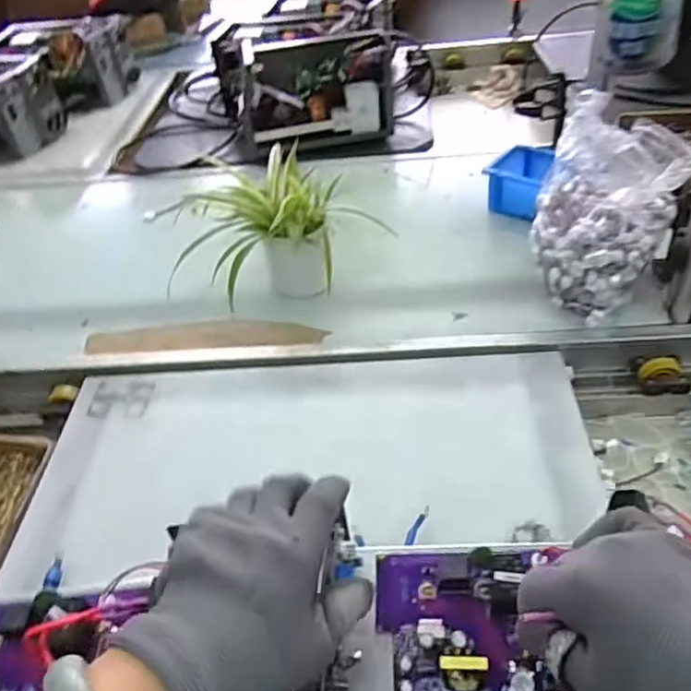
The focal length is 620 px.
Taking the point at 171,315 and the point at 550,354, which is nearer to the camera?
the point at 550,354

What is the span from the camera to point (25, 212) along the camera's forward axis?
123.3 cm

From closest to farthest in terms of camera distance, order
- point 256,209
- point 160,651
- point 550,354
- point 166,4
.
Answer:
point 160,651 → point 550,354 → point 256,209 → point 166,4

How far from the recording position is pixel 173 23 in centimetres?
192.9

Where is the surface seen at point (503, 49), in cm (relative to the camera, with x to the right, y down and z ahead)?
(40.5, -76.1, 157.2)

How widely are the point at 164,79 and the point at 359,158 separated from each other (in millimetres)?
737

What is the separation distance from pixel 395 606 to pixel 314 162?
92.2cm

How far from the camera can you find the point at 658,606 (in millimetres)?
275

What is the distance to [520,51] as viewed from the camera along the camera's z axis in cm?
154.4

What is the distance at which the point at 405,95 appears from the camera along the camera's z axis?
1355 millimetres

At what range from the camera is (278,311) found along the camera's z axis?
2.941 feet

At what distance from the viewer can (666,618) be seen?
0.270 m

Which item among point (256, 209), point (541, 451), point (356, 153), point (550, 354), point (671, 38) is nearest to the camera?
point (671, 38)

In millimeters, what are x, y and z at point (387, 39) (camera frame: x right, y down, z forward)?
(75, -543, 1089)

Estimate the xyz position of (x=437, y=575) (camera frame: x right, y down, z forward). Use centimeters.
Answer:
(6.0, 15.0, 40.3)

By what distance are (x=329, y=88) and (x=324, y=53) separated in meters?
0.064

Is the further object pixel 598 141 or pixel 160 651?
pixel 598 141

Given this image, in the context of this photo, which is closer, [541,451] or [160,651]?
[160,651]

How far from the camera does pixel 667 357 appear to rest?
2.354 feet

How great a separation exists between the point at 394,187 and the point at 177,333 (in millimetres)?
464

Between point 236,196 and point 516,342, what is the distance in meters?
0.394

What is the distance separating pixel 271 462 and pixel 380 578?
0.264m

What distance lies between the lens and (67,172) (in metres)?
1.319
